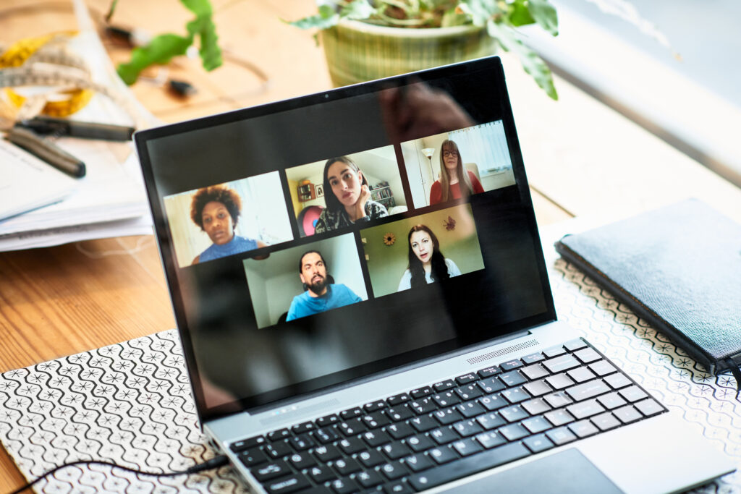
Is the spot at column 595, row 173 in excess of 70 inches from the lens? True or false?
false

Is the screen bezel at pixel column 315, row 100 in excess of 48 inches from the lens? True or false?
false

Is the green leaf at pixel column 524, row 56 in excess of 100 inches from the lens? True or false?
false

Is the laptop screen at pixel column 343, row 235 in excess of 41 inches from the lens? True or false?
false

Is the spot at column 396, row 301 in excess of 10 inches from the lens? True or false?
true

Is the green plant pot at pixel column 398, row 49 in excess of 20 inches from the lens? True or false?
true

